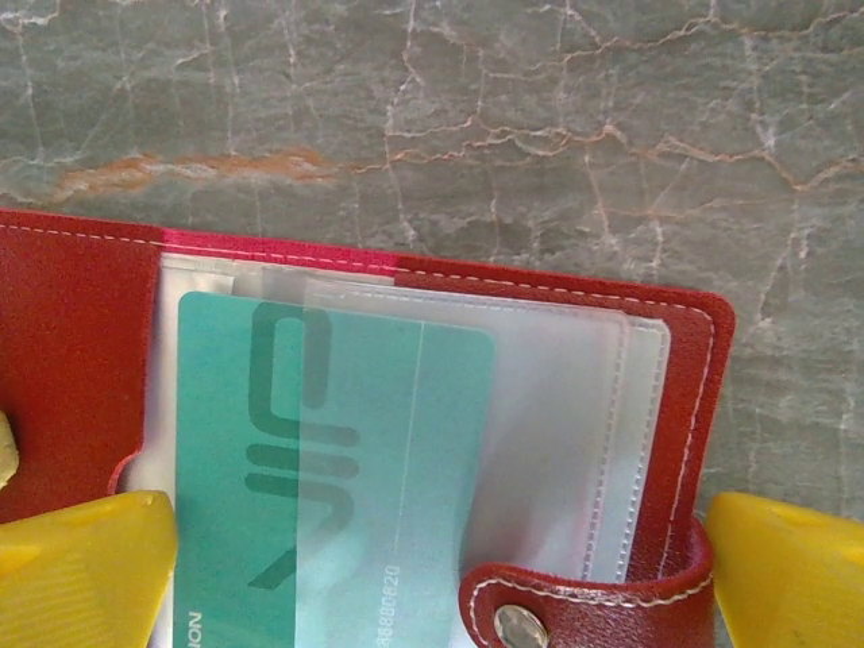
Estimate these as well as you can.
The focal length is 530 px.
If the arm slides the wallet to the left in the image, does that move it away from or toward the teal card at (331, 425)? Answer in JSON. -> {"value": "toward"}
When the teal card at (331, 425) is pulled away from the wallet, which side of the teal card at (331, 425) goes first, right or left? Answer in JSON. -> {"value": "left"}
